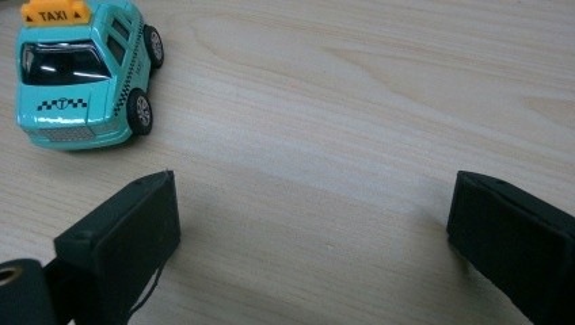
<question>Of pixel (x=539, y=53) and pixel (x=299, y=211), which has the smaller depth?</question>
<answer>pixel (x=299, y=211)</answer>
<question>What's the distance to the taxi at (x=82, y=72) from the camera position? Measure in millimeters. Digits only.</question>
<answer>99</answer>
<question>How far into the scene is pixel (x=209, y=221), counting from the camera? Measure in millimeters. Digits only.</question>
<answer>101</answer>
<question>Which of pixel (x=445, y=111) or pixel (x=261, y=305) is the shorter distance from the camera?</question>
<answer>pixel (x=261, y=305)</answer>
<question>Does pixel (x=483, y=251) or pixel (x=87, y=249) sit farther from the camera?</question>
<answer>pixel (x=483, y=251)</answer>
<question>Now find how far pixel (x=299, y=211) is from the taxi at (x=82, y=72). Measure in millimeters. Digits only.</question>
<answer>88</answer>
